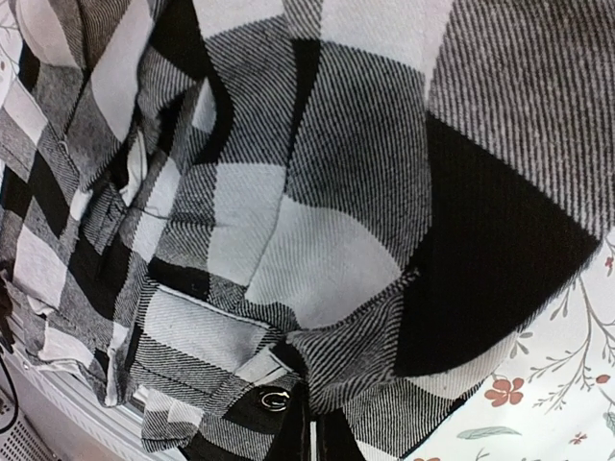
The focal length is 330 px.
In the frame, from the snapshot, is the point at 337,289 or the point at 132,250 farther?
the point at 132,250

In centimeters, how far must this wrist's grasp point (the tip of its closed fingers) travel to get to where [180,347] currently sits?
4.6

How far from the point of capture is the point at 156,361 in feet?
0.324

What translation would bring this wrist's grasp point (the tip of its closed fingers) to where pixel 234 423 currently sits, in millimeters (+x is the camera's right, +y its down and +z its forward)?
(-28, 17, 8)

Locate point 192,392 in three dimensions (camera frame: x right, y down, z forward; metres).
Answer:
(-0.041, 0.057, 0.100)

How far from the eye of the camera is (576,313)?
0.086 metres

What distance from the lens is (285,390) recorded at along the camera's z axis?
9.3cm

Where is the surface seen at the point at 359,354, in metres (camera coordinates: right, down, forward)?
(0.012, 0.030, 0.075)

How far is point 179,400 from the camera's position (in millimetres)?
102

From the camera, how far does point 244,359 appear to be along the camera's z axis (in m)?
0.095

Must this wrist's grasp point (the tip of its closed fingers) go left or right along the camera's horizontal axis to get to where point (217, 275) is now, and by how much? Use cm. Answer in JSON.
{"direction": "left", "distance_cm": 2.8}

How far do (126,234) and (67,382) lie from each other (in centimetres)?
22.6

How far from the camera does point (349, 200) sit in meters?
0.077

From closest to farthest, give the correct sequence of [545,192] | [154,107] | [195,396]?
[545,192] → [154,107] → [195,396]

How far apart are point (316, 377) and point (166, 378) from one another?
5.8 centimetres

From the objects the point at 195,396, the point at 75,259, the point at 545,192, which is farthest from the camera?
the point at 75,259

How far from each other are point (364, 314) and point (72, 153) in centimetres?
11.8

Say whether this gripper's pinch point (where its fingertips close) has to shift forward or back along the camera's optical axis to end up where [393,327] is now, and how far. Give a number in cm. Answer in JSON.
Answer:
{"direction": "back", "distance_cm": 2.1}

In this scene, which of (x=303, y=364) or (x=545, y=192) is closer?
(x=545, y=192)

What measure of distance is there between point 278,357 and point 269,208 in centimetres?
4.3

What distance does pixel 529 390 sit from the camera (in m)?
0.100

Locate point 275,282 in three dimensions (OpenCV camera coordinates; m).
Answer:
(-0.009, 0.015, 0.090)

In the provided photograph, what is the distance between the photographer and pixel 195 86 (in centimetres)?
7.6

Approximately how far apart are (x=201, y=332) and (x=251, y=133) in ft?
0.203

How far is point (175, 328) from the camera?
96mm

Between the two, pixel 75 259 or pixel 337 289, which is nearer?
pixel 337 289
